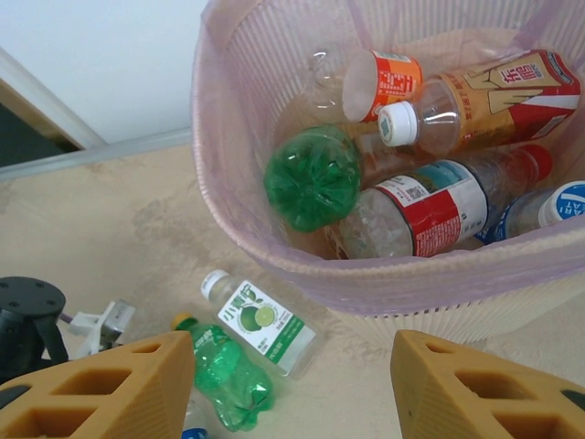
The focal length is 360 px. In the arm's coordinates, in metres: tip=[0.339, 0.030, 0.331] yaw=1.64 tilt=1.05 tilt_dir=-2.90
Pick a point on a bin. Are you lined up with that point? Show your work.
Bin: at (460, 296)
Where the gripper would land if lowered vertically: (385, 416)
Error right in the picture ≈ 0.054 m
Error up in the picture ≈ 0.031 m
Picture right, in the arm's axes = (cos(yaw), sin(yaw)) = (cos(1.64), sin(1.64)) = (-0.069, 0.998)
Picture up, in the arm's axes = (-sin(yaw), cos(yaw)) = (-0.998, -0.069)
Move = error right × picture right + error up × picture up = 0.054 × (-0.069, 0.998) + 0.031 × (-0.998, -0.069) = (-0.035, 0.052) m
Target = tip + move = (0.339, 0.030) + (-0.035, 0.052) = (0.304, 0.082) m
Length of the move = √((-0.035)² + 0.052²) = 0.063 m
Lined up (within 0.02 m)? 0.063 ≥ 0.02, so no
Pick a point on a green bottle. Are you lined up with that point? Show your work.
Green bottle: at (236, 386)
Where the gripper would land if lowered vertically: (385, 416)
Error right in the picture ≈ -0.140 m
Error up in the picture ≈ 0.025 m
Picture right, in the arm's axes = (cos(yaw), sin(yaw)) = (cos(1.64), sin(1.64)) = (-0.069, 0.998)
Picture up, in the arm's axes = (-sin(yaw), cos(yaw)) = (-0.998, -0.069)
Move = error right × picture right + error up × picture up = -0.140 × (-0.069, 0.998) + 0.025 × (-0.998, -0.069) = (-0.015, -0.141) m
Target = tip + move = (0.339, 0.030) + (-0.015, -0.141) = (0.324, -0.111) m
Length of the move = √((-0.015)² + (-0.141)²) = 0.142 m
Lined up (within 0.02 m)? 0.142 ≥ 0.02, so no
